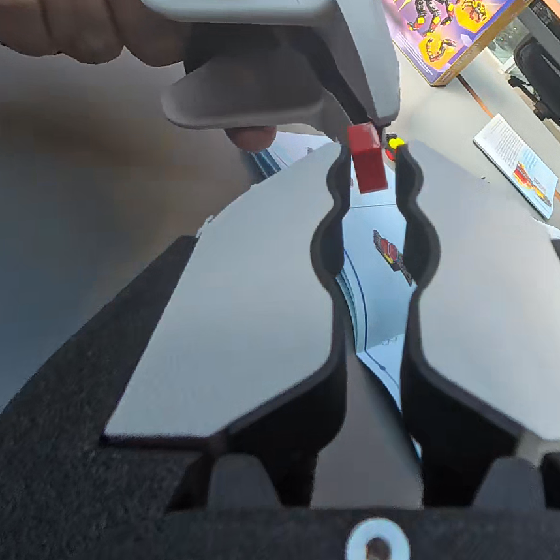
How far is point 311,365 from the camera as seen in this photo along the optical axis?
7.5 centimetres

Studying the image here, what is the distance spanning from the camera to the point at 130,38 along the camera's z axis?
168 millimetres

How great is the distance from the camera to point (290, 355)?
0.250 feet

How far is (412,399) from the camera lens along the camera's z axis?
0.08 metres

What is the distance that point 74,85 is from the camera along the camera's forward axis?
23.6cm

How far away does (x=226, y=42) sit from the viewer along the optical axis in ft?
0.55

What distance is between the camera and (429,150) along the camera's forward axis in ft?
0.37

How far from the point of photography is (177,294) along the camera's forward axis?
0.09 m

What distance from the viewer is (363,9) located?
0.12m
